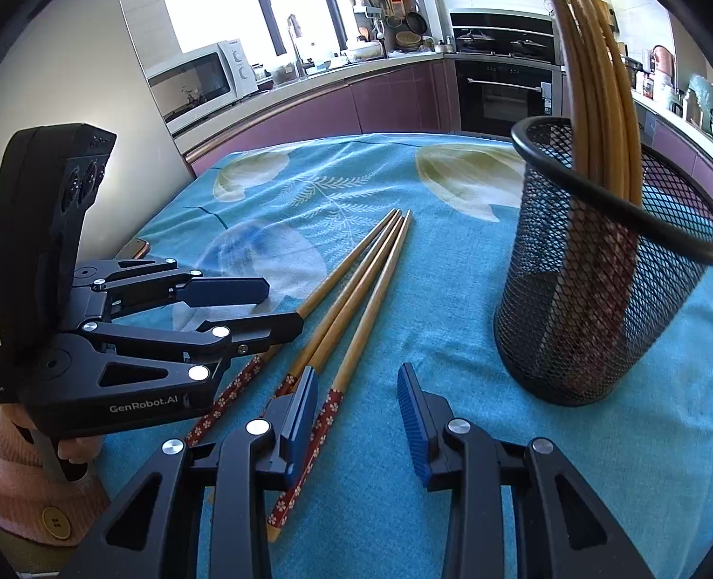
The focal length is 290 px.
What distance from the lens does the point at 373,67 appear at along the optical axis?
978 mm

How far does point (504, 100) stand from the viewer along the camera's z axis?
159.3cm

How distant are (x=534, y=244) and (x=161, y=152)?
56.7cm

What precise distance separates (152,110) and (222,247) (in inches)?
15.26

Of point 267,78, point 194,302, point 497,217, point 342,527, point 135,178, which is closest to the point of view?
point 342,527

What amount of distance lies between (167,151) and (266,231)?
38.2cm

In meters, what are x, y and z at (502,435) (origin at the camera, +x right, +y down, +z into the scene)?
(0.061, 0.060, 0.096)

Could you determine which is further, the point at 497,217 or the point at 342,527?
the point at 497,217

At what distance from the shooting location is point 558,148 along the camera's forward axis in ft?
0.277

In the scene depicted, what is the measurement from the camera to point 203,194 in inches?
14.03

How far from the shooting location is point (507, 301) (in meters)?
0.121

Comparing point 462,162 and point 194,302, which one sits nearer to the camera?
point 194,302

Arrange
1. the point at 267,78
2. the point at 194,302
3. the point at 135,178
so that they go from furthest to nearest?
the point at 267,78 > the point at 135,178 > the point at 194,302

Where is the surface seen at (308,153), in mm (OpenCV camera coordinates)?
(-58, -169, 322)

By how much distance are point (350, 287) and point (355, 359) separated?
1.87 inches

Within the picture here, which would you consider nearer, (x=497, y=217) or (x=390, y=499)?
(x=390, y=499)

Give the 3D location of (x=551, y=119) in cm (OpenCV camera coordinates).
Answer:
(7.9, -7.0, 8.1)

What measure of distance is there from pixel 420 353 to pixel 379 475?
0.060 m

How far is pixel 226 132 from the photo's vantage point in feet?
1.898

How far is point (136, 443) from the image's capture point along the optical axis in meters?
0.120

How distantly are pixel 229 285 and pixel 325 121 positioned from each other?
0.909 m

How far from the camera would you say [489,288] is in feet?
0.486

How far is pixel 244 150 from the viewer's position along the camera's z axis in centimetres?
63.9
